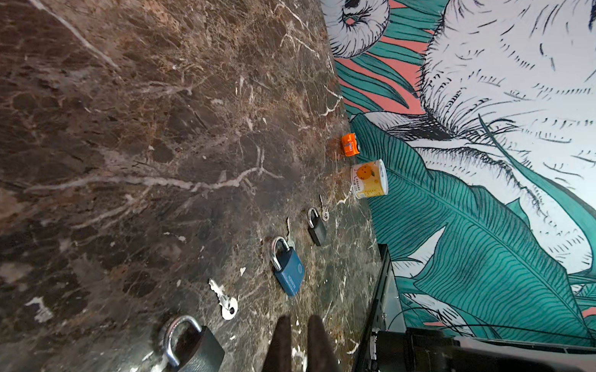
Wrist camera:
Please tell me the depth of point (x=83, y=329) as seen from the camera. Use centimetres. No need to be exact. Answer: 14 centimetres
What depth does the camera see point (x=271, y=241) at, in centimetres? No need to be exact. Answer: 28 centimetres
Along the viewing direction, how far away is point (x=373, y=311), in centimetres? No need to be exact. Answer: 54 centimetres
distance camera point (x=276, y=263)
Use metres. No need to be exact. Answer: 0.27 metres
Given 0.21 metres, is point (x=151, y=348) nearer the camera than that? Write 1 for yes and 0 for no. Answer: 1
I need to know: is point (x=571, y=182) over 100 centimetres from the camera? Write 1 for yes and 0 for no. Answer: 0
